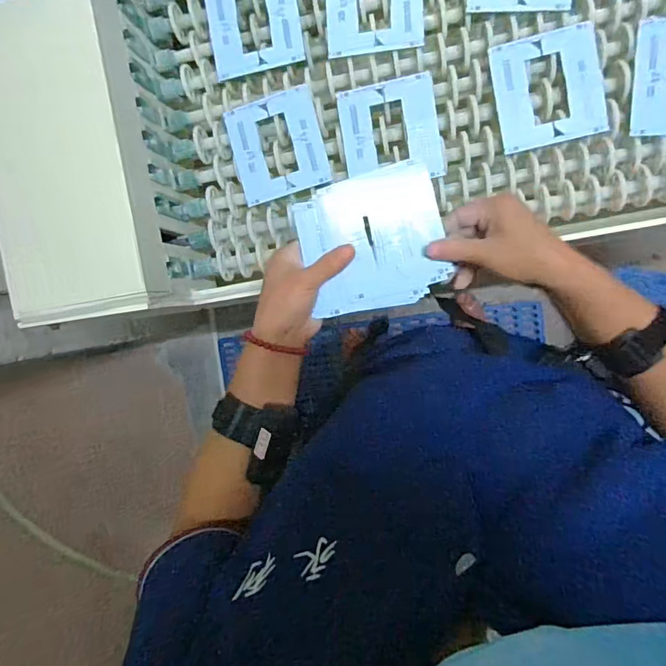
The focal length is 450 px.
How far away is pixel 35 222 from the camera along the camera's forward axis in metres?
0.524

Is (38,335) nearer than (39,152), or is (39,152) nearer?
(39,152)

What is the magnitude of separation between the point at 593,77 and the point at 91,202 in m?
0.606

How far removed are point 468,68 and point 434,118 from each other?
0.072 meters

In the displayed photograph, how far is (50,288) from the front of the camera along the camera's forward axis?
0.537 m

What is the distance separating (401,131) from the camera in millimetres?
491

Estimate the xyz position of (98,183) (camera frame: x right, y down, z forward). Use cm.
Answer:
(-31.7, -20.2, 61.6)

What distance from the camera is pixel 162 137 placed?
1.740 ft

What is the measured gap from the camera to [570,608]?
295 millimetres

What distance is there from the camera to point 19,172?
0.508 metres

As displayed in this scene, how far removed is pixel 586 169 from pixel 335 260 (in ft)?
0.943

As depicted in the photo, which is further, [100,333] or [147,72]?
[100,333]

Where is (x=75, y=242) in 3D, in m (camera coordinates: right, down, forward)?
(-0.328, -0.115, 0.579)

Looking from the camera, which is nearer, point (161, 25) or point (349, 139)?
point (349, 139)

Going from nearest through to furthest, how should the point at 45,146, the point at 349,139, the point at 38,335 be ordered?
the point at 349,139, the point at 45,146, the point at 38,335

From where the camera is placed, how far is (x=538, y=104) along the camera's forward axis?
474 mm

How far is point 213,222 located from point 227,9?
0.233 meters

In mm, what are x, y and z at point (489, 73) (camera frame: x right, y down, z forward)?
(163, -269, 472)

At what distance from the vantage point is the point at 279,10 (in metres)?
0.494

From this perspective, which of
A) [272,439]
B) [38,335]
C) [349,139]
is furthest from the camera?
[38,335]

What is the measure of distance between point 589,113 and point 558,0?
4.47 inches

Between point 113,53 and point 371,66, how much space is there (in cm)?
26.3

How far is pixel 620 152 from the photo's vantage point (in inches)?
18.76
